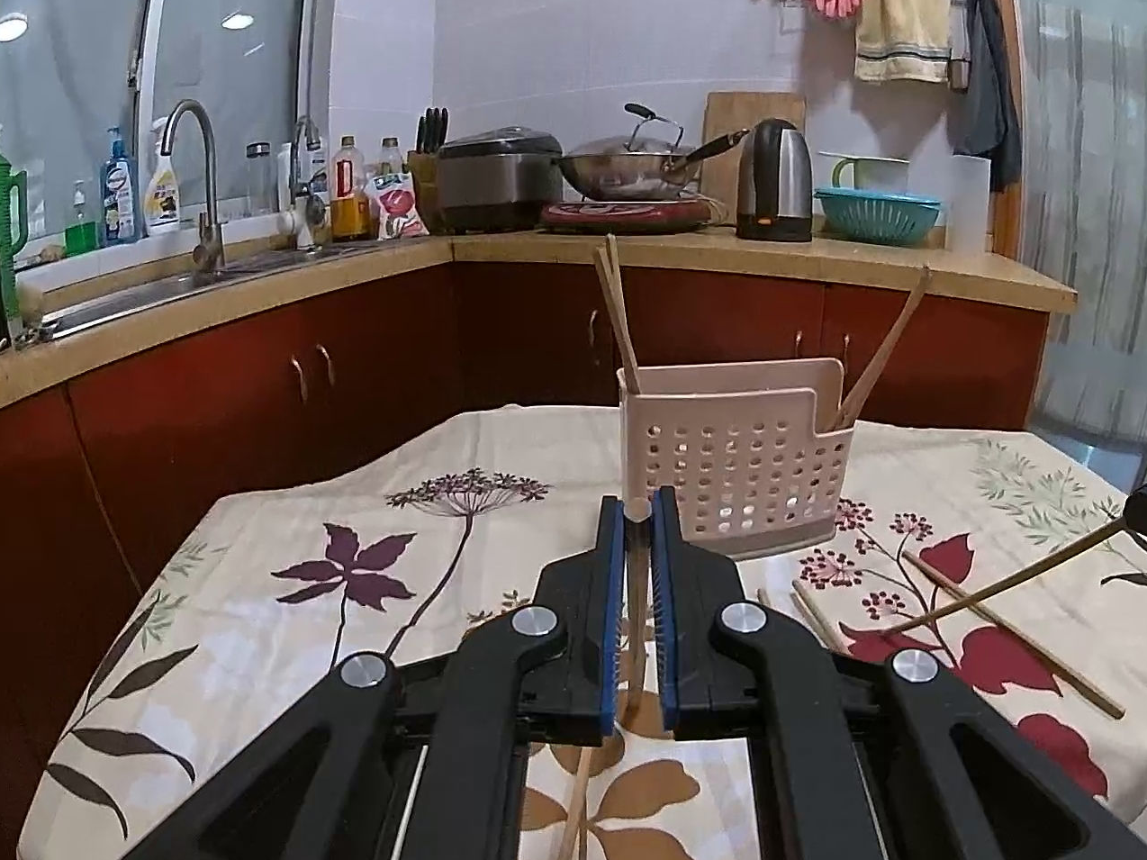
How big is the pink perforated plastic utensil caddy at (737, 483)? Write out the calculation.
Actual size ≈ 15.7 cm
Edge pixels: (733, 363), (741, 557)
Apparent size = √((741 − 733)² + (557 − 363)²) = 194 px
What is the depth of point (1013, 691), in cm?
25.5
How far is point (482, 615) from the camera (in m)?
0.358
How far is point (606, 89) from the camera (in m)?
1.396
